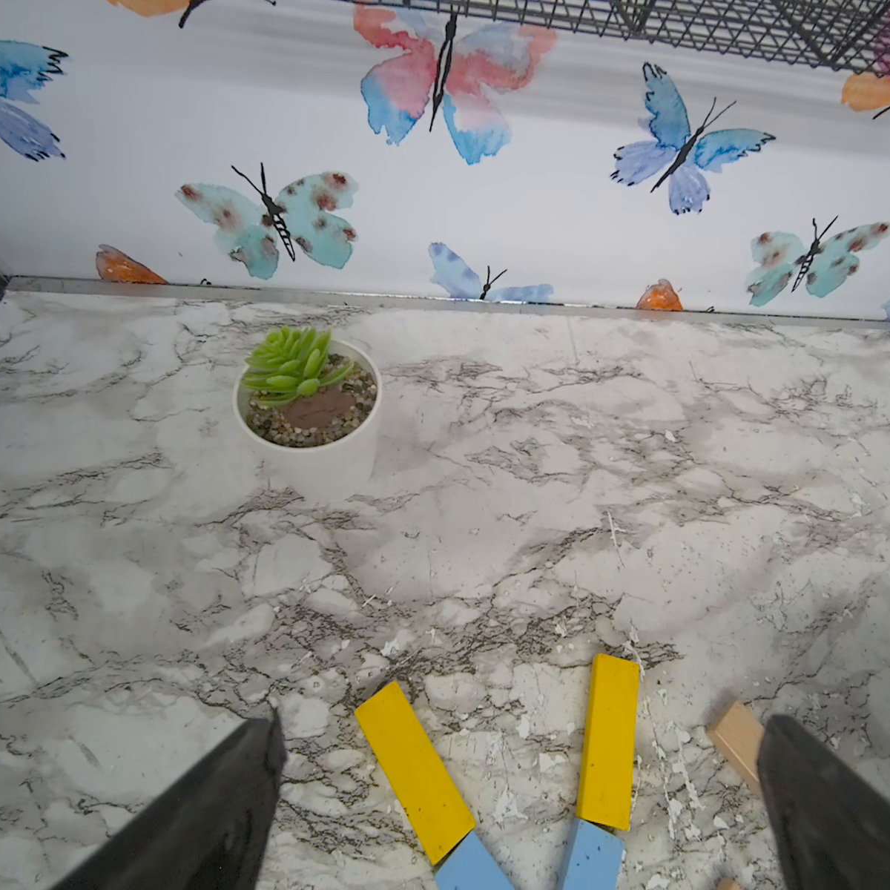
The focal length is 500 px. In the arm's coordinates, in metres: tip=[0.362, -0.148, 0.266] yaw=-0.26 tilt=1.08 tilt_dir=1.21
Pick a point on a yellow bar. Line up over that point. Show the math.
Yellow bar: at (440, 817)
Spot straight below the gripper: (438, 791)
Error right in the picture ≈ 0.003 m
Error up in the picture ≈ -0.012 m
Picture right, in the arm's axes = (cos(yaw), sin(yaw)) = (cos(-0.26), sin(-0.26)) = (0.966, -0.257)
Picture up, in the arm's axes = (-sin(yaw), cos(yaw)) = (0.257, 0.966)
Move = error right * picture right + error up * picture up = 0.003 * (0.966, -0.257) + (-0.012) * (0.257, 0.966) = (0.000, -0.012) m
Target = tip + move = (0.362, -0.148) + (0.000, -0.012) = (0.362, -0.160) m
Length of the move = sqrt(0.000^2 + (-0.012)^2) = 0.012 m
Already lined up (within 0.02 m)? 0.012 < 0.02, so yes
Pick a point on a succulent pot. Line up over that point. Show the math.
Succulent pot: at (327, 471)
Spot straight below the gripper: (438, 791)
Error right in the picture ≈ -0.089 m
Error up in the picture ≈ 0.170 m
Picture right, in the arm's axes = (cos(yaw), sin(yaw)) = (cos(-0.26), sin(-0.26)) = (0.966, -0.257)
Picture up, in the arm's axes = (-sin(yaw), cos(yaw)) = (0.257, 0.966)
Move = error right * picture right + error up * picture up = -0.089 * (0.966, -0.257) + 0.170 * (0.257, 0.966) = (-0.042, 0.187) m
Target = tip + move = (0.362, -0.148) + (-0.042, 0.187) = (0.320, 0.039) m
Length of the move = sqrt((-0.042)^2 + 0.187^2) = 0.192 m
Already lined up (within 0.02 m)? 0.192 >= 0.02, so no
